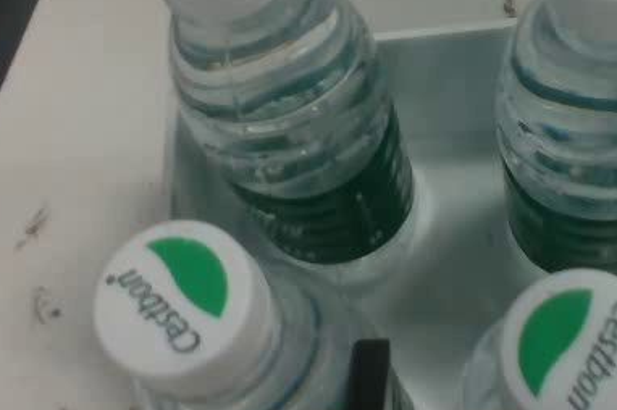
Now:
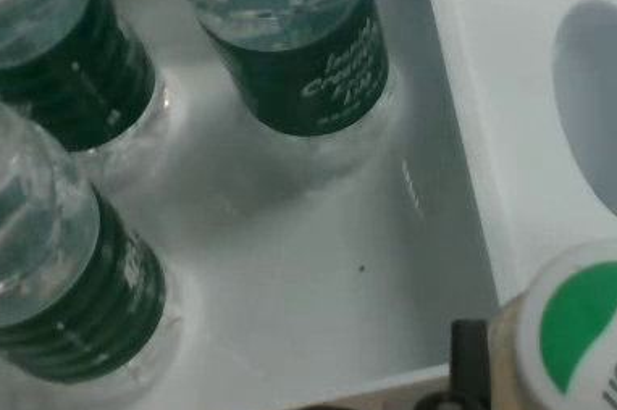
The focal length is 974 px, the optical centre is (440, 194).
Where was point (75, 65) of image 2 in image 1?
[358, 196]
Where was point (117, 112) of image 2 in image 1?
[380, 232]
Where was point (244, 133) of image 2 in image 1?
[493, 250]
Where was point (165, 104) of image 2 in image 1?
[415, 211]
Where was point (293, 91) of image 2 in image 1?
[590, 250]
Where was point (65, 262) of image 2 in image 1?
out of view
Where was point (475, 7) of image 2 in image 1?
out of view
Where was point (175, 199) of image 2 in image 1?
[414, 316]
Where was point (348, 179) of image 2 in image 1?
hidden
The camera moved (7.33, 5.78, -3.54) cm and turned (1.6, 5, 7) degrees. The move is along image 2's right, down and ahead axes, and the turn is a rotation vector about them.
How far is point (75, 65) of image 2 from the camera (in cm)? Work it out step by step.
In image 1: (358, 196)
Lens distortion: small
With the camera's turn undone = (358, 196) rotated by (-1.6, -5, -7) degrees = (274, 239)
Shift in x = 274 - 75 = 199 px
Pixels from centre = 274 - 440 = -166 px
Depth = (focal length × move right - pixels from centre × move ahead) / shift = (974 × 7.33 - (-166) × (-3.54)) / 199 = (7139.42 - 587.64) / 199 = 6551.78 / 199 = 32.9 cm
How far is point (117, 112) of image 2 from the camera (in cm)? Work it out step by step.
In image 1: (380, 232)
Lens distortion: small
With the camera's turn undone = (380, 232) rotated by (-1.6, -5, -7) degrees = (301, 272)
Shift in x = 301 - 117 = 184 px
Pixels from centre = 301 - 440 = -139 px
Depth = (focal length × move right - pixels from centre × move ahead) / shift = (974 × 7.33 - (-139) × (-3.54)) / 184 = (7139.42 - 492.06) / 184 = 6647.36 / 184 = 36.1 cm
